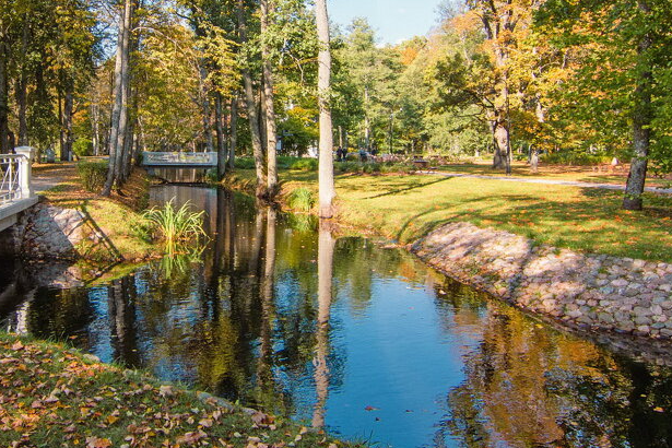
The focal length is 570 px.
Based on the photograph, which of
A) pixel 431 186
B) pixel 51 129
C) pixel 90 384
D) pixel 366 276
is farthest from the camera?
pixel 51 129

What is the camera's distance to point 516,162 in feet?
149

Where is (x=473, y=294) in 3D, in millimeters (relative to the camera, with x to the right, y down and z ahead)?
(2562, 1292, 12300)

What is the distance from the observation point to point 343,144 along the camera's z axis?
5052 cm

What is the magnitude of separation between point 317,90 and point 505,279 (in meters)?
10.3

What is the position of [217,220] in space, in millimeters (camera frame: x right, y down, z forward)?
(-4534, -176, 21217)

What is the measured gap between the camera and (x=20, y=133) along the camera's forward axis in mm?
22909

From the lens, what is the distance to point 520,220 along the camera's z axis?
15086 millimetres

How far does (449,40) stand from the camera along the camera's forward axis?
54.9m

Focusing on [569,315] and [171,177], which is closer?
[569,315]

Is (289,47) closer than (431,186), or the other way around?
(289,47)

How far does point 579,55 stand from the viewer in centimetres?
3282

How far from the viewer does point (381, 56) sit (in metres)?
52.4

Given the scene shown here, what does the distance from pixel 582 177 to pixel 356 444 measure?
25384 millimetres

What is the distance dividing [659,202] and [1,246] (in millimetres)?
17235

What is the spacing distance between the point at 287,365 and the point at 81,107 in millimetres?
43178

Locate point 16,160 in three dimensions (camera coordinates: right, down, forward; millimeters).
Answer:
(-9045, -1757, 14666)

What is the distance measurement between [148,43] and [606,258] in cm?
1599

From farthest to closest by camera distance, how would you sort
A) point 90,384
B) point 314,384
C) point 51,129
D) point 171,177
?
point 171,177 → point 51,129 → point 314,384 → point 90,384

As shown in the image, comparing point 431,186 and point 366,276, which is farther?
point 431,186

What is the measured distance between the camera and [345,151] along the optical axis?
42.1 meters

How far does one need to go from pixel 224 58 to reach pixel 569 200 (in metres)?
13.4

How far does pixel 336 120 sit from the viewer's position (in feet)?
133
